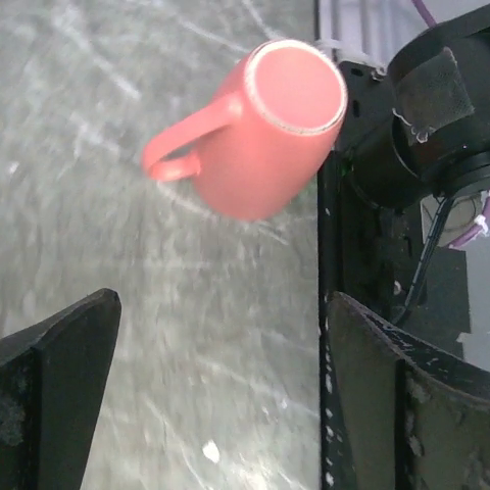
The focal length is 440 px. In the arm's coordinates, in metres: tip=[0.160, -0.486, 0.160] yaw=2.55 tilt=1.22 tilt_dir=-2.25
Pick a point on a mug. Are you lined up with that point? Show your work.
Mug: pixel (260, 137)
Spot straight below the gripper: (172, 343)
Gap right in the image ~ 0.028 m
Gap up in the image ~ 0.096 m
Image right, in the arm's axes = (cos(yaw), sin(yaw)) = (cos(2.55), sin(2.55)) = (-0.830, 0.558)
Image up, in the arm's axes = (-sin(yaw), cos(yaw)) = (-0.558, -0.830)
Move = gap right * image right + gap up * image up = 0.028 * (-0.830, 0.558) + 0.096 * (-0.558, -0.830) = (-0.077, -0.064) m
Target = tip + move = (0.160, -0.486) + (-0.077, -0.064) = (0.083, -0.550) m
Distance to move = sqrt((-0.077)**2 + (-0.064)**2) = 0.100 m
Lined up (within 0.02 m)? 0.100 >= 0.02, so no
